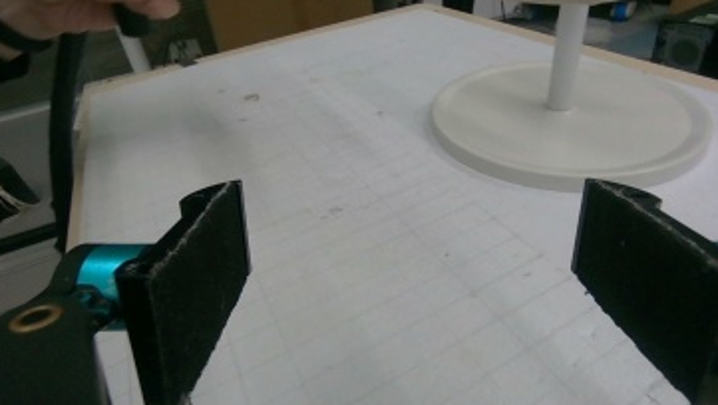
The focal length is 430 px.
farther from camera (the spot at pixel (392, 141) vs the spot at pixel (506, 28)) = The spot at pixel (506, 28).
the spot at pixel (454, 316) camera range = 8.4 inches.
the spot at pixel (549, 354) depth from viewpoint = 7.5 inches.
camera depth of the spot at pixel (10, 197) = 58.6 inches.
